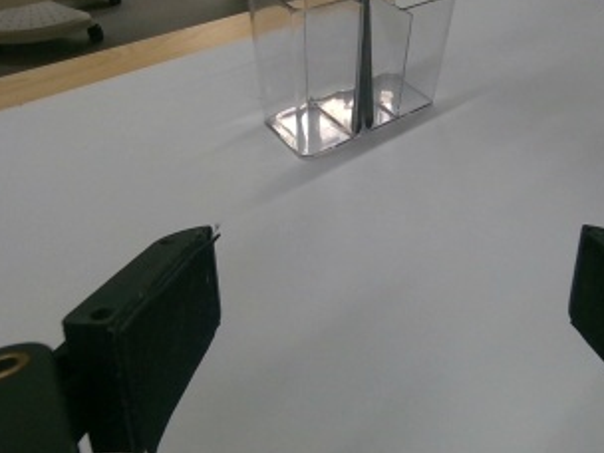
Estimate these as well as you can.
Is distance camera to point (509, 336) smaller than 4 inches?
nope
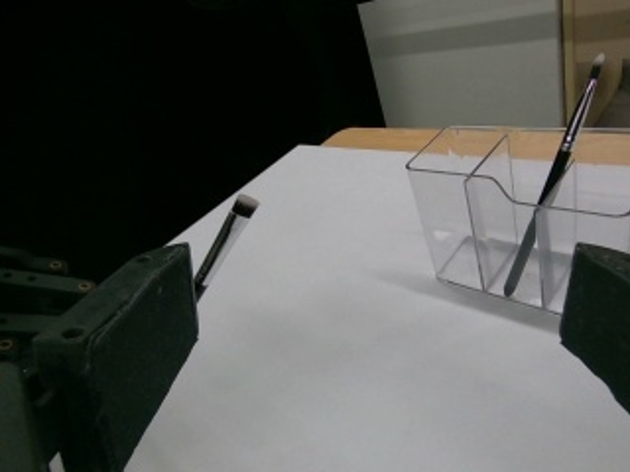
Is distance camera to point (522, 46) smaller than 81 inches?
yep
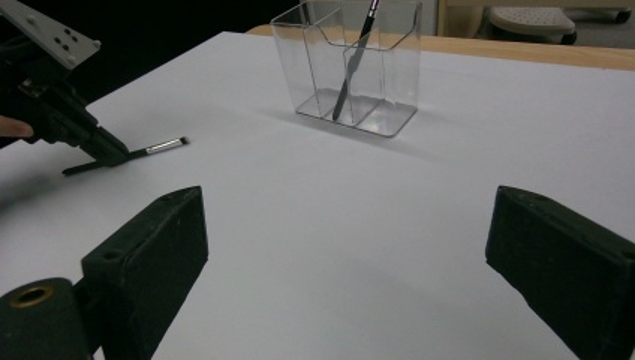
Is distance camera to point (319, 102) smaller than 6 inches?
nope
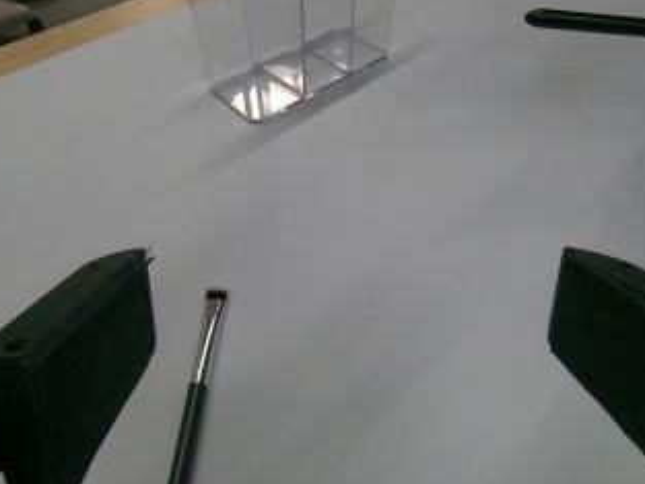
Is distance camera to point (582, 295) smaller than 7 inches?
yep
